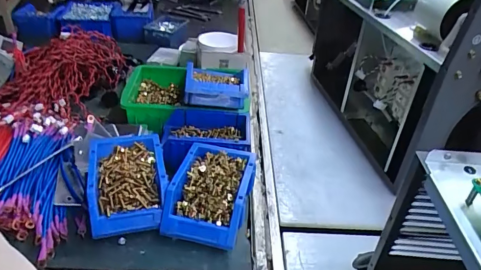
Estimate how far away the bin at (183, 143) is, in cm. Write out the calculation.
Opposite edges: (160, 141), (250, 141)
True size ≈ 15.9 cm
Apparent size = 250 - 160 = 90 px
Focal length ≈ 370 px
Distance from the camera = focal length * true size / apparent size = 370 * 15.9 / 90 = 65.4 cm
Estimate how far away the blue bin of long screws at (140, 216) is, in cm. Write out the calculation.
Opposite edges: (127, 136), (127, 233)
True size ≈ 14.7 cm
Apparent size = 233 - 136 = 97 px
Distance from the camera = focal length * true size / apparent size = 370 * 14.7 / 97 = 56.1 cm
